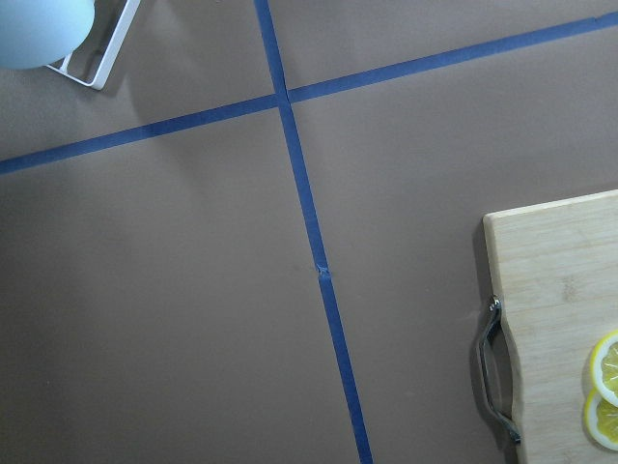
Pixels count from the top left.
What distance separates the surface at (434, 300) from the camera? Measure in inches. It's 13.7 in away.
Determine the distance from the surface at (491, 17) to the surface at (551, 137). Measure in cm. roughly 9.8 cm
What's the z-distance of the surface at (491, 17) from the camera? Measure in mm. About 327 mm.
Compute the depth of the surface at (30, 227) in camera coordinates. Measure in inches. I'd say 13.9 in.
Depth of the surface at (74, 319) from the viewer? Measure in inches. I'd say 14.1 in.
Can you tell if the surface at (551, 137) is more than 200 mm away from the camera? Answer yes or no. yes
